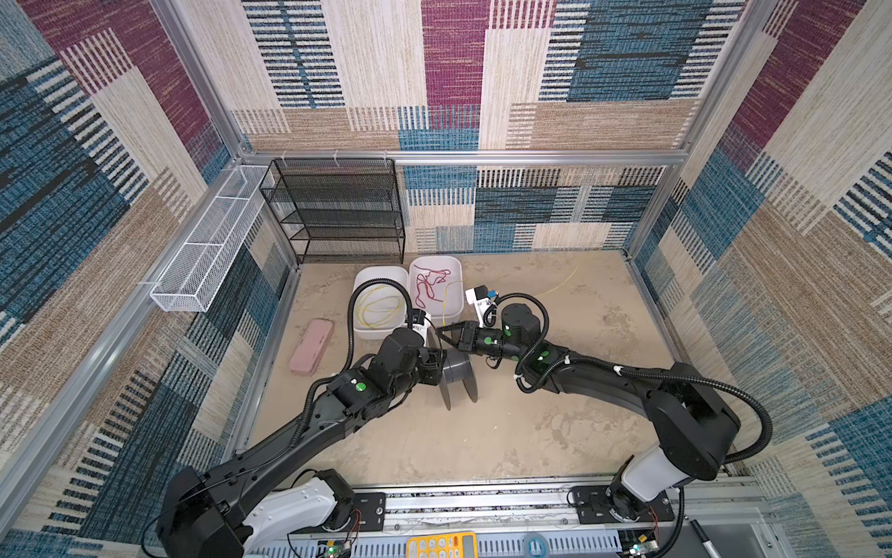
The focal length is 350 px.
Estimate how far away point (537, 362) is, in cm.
65.0
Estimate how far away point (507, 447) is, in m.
0.830
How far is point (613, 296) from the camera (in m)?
1.128
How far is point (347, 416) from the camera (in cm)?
50.5
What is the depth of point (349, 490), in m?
0.664
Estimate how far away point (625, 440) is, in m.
0.840
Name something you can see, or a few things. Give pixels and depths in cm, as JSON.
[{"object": "pink eraser block", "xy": [307, 356], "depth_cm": 95.5}]
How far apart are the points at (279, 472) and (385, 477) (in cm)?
39.6
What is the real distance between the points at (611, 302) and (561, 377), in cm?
60.6
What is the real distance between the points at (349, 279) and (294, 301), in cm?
18.1
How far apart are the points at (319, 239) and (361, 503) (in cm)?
79.8
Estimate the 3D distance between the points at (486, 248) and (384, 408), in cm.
81.9
